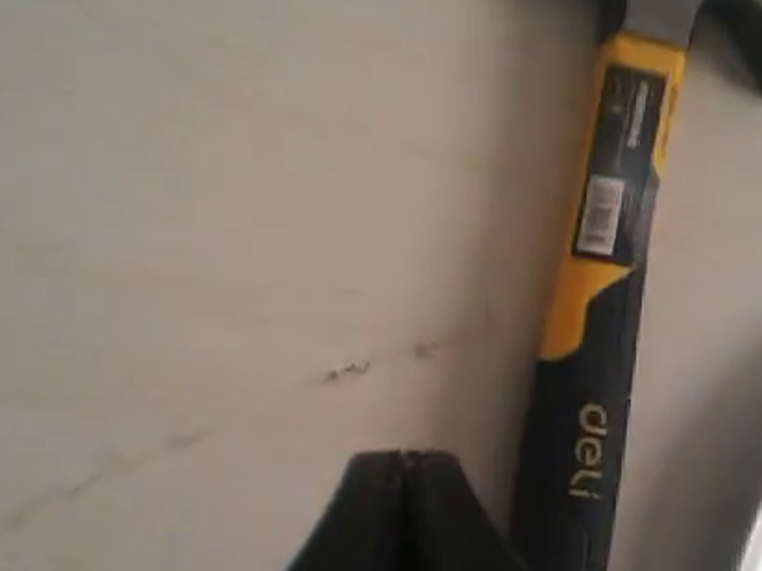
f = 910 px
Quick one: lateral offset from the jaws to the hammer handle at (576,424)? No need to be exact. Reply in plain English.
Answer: The TCP must translate sideways to align with the hammer handle, by 5 cm right.
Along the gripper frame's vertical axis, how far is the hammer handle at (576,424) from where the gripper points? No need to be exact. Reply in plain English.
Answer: The up/down move of the end effector in its own frame that lines it up with the hammer handle at (576,424) is 6 cm down.
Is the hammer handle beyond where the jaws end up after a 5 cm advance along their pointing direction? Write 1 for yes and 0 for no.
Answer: 1
